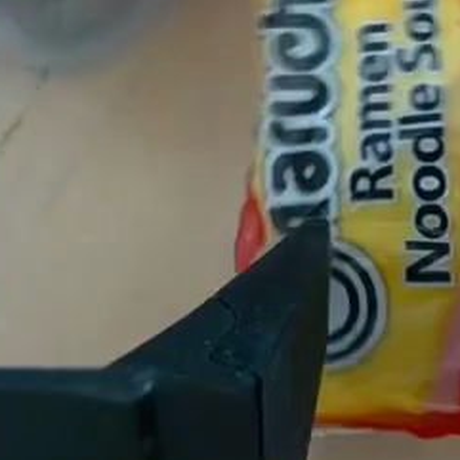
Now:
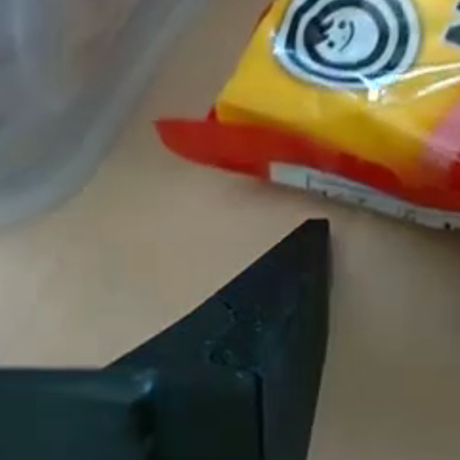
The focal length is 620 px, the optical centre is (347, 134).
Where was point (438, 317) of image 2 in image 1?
hidden
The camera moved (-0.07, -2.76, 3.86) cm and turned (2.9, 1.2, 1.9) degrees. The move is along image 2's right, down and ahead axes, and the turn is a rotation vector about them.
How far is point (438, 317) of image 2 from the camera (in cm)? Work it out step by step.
Match in image 1: hidden, so can't triangulate
Depth ≈ 10.8 cm
